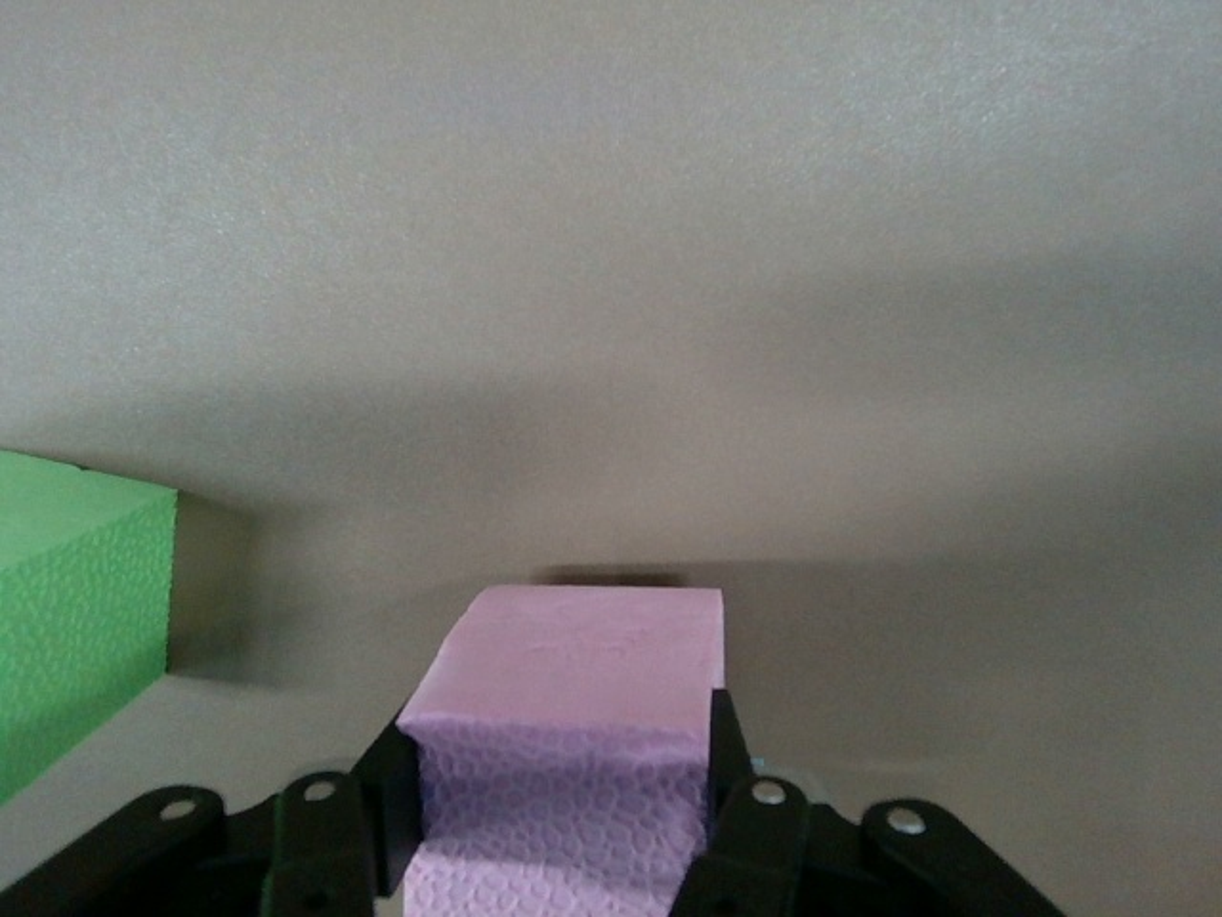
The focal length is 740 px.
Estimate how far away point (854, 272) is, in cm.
18.1
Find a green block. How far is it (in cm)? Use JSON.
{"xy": [86, 535], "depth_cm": 17.0}
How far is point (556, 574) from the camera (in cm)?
20.4
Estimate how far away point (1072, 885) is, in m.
0.222
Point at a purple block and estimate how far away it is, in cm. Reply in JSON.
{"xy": [558, 711], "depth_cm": 12.5}
